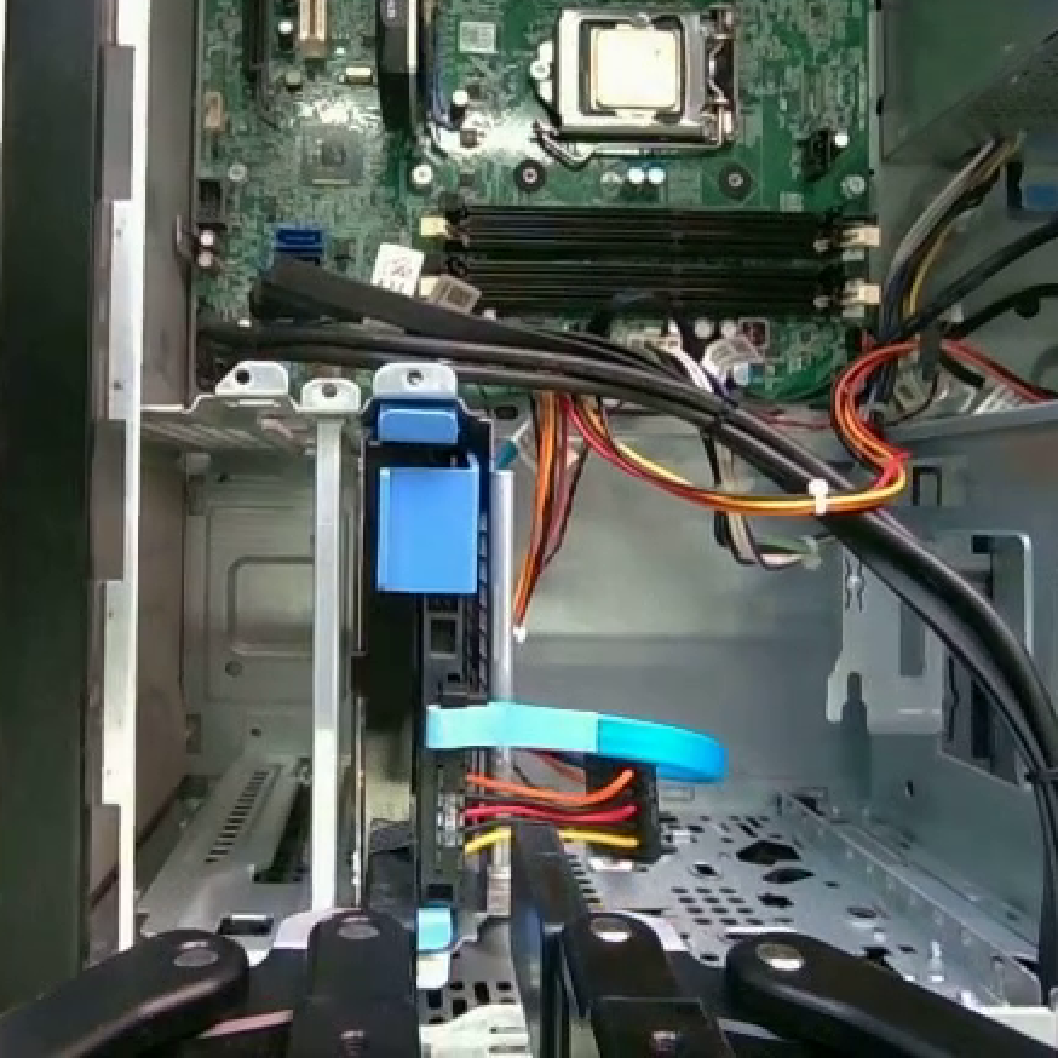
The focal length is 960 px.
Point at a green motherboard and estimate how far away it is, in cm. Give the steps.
Location: (299, 151)
Edge pixels: (199, 106), (870, 106)
Size in pixels = 870 - 199 = 671 px
Actual size: about 24.5 cm
Depth = focal length * actual size / size in pixels = 960 * 24.5 / 671 = 35.1 cm
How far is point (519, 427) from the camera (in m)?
0.306
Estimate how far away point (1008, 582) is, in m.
0.339
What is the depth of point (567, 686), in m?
0.355
